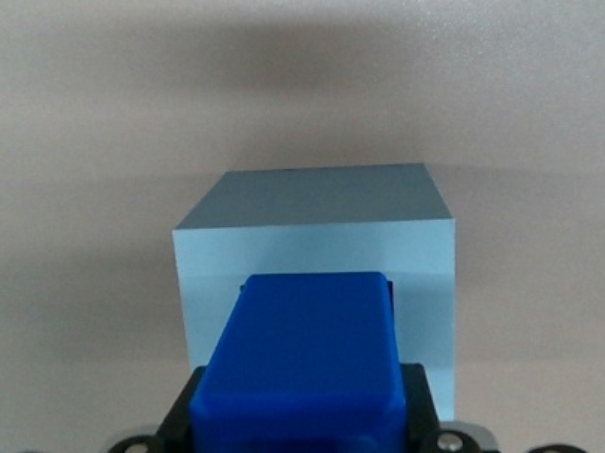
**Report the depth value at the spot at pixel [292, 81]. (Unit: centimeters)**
24.5 cm

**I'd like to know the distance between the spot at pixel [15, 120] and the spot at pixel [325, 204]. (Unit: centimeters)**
15.4 cm

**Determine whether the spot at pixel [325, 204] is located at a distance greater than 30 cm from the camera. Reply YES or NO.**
NO

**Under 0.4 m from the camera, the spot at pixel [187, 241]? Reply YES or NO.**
YES

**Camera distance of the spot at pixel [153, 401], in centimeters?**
30.1 cm

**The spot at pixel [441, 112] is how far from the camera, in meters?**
0.243 m

